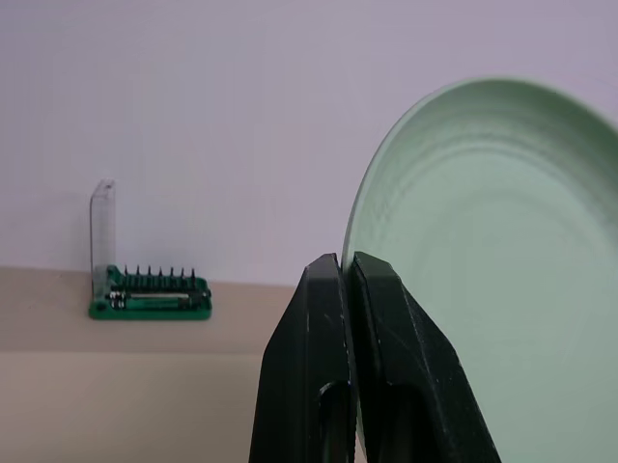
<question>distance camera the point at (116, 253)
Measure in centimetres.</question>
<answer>55.7</answer>
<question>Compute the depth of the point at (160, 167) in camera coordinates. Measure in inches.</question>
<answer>21.1</answer>
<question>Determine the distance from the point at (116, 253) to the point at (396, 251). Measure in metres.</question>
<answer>0.533</answer>
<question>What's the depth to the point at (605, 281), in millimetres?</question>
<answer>160</answer>
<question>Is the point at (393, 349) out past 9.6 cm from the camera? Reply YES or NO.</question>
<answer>NO</answer>
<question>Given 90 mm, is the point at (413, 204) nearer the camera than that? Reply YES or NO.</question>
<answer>NO</answer>
